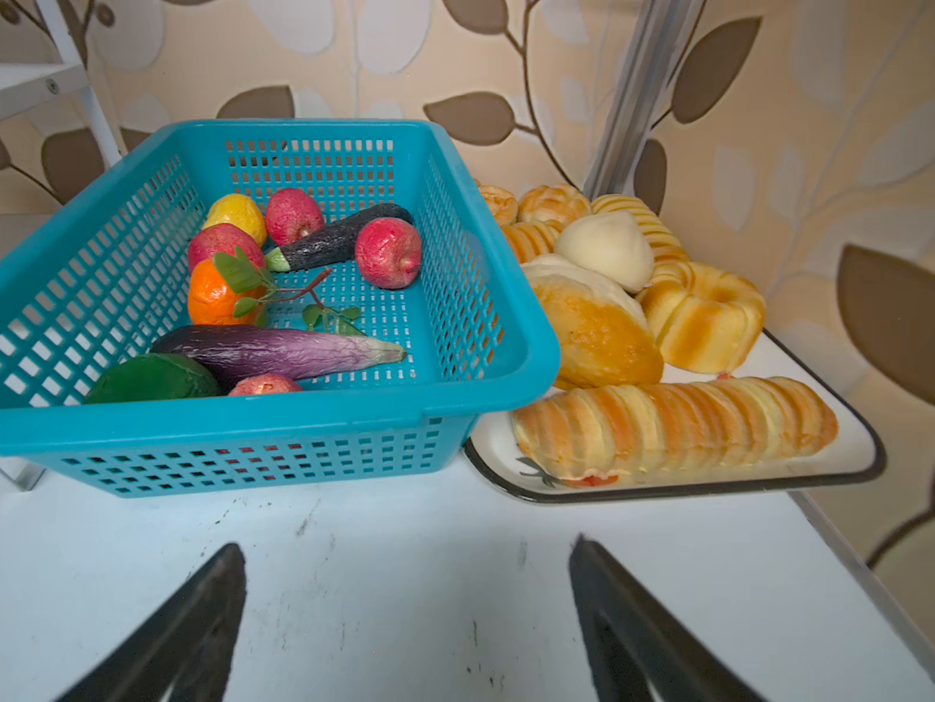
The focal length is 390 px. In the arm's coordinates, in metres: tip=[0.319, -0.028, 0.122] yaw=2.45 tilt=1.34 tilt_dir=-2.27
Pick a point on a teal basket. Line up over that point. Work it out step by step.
Teal basket: pixel (501, 340)
Where the gripper would land: (394, 686)
Gap right in the picture ≈ 0.048 m
Gap up in the picture ≈ 0.106 m
Picture right, in the arm's axes = (cos(yaw), sin(yaw)) = (cos(2.45), sin(2.45)) = (-0.770, 0.638)
Picture up, in the arm's axes = (-sin(yaw), cos(yaw)) = (-0.638, -0.770)
Move = gap right × picture right + gap up × picture up = 0.048 × (-0.770, 0.638) + 0.106 × (-0.638, -0.770) = (-0.105, -0.051) m
New position = tip + move = (0.319, -0.028) + (-0.105, -0.051) = (0.214, -0.079) m
Length of the move = √((-0.105)² + (-0.051)²) = 0.117 m
Lined up already (within 0.02 m)? 0.117 ≥ 0.02, so no
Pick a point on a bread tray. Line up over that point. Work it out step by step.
Bread tray: pixel (861, 454)
Where the gripper would land: (394, 686)
Gap right in the picture ≈ 0.281 m
Gap up in the picture ≈ 0.099 m
Picture right, in the arm's axes = (cos(yaw), sin(yaw)) = (cos(2.45), sin(2.45)) = (-0.770, 0.638)
Picture up, in the arm's axes = (-sin(yaw), cos(yaw)) = (-0.638, -0.770)
Move = gap right × picture right + gap up × picture up = 0.281 × (-0.770, 0.638) + 0.099 × (-0.638, -0.770) = (-0.280, 0.103) m
New position = tip + move = (0.319, -0.028) + (-0.280, 0.103) = (0.039, 0.075) m
Length of the move = √((-0.280)² + 0.103²) = 0.298 m
Lined up already (within 0.02 m)? 0.298 ≥ 0.02, so no
